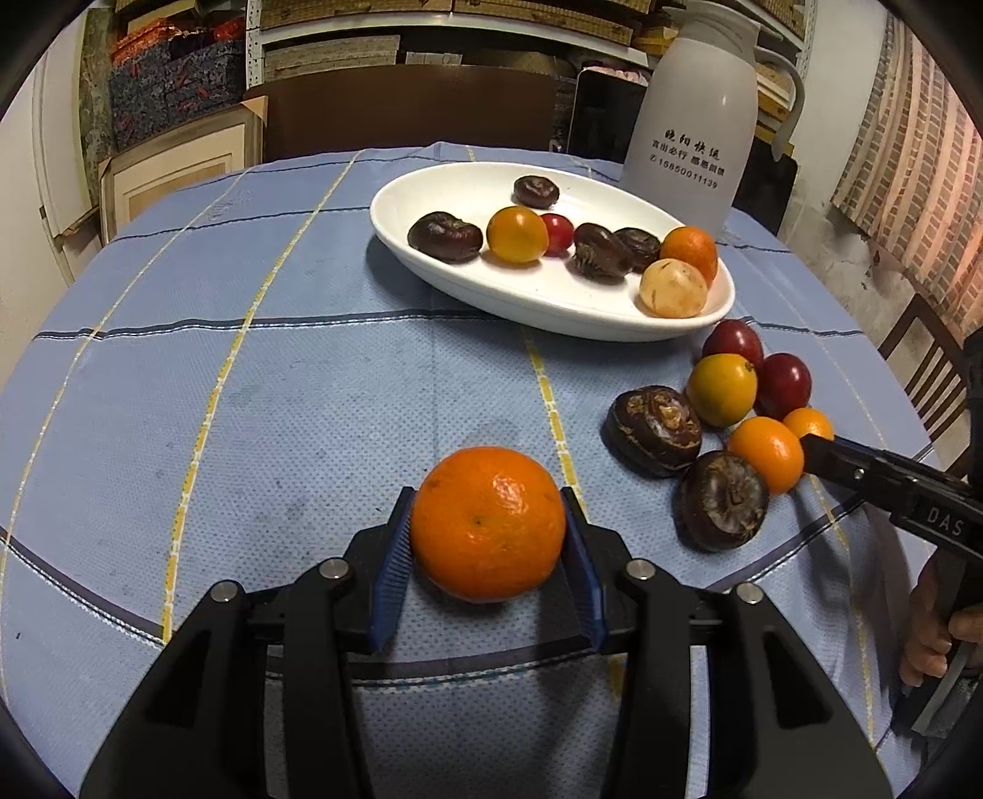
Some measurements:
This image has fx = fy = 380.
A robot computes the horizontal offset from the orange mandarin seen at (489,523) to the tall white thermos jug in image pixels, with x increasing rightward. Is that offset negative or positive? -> positive
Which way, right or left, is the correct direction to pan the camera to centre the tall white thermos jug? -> right
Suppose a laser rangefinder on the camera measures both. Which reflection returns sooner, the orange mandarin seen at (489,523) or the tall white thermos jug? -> the orange mandarin
